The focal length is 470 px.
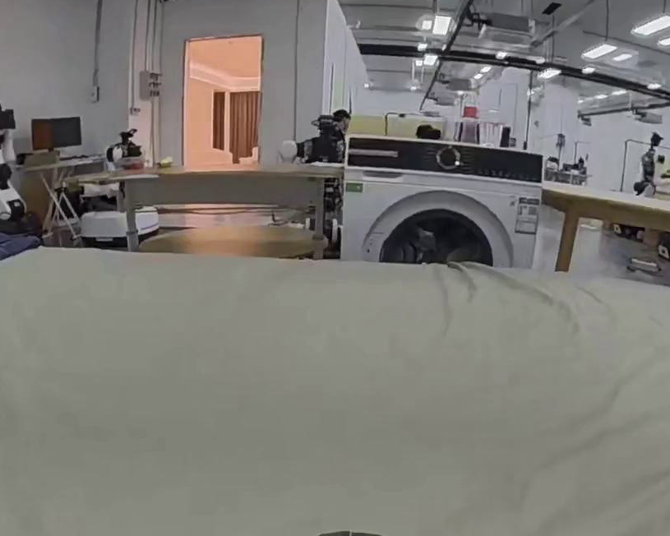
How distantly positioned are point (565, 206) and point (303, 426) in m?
1.205

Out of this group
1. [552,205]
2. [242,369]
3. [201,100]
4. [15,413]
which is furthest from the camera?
[201,100]

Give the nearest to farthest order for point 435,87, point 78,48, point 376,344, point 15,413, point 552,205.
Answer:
point 15,413
point 376,344
point 552,205
point 78,48
point 435,87

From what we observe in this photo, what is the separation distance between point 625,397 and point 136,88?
6.556m

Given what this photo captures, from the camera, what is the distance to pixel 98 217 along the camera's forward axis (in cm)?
365.4

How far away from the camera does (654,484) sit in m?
0.288

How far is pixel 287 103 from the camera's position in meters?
6.109

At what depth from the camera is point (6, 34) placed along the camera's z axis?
4120 mm

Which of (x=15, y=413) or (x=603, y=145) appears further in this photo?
(x=603, y=145)

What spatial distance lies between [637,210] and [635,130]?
22.772ft

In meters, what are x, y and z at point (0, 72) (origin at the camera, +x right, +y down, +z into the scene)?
(-3.705, -2.311, 4.129)

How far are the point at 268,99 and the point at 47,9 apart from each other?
323.1cm

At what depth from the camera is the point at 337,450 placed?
34.7 centimetres

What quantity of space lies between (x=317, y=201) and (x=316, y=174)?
228 mm

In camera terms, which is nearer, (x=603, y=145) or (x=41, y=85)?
(x=41, y=85)

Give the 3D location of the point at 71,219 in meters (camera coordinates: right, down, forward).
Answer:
(-2.548, -0.539, 4.109)

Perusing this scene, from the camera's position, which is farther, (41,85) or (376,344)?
(41,85)

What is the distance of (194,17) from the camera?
19.418ft

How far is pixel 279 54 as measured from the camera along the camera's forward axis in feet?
19.561

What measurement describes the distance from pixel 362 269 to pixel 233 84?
6.566 m

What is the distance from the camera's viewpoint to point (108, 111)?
5.569 metres

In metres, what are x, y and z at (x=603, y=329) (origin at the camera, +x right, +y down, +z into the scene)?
(0.397, 0.081, 0.615)

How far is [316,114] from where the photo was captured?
6.145 metres
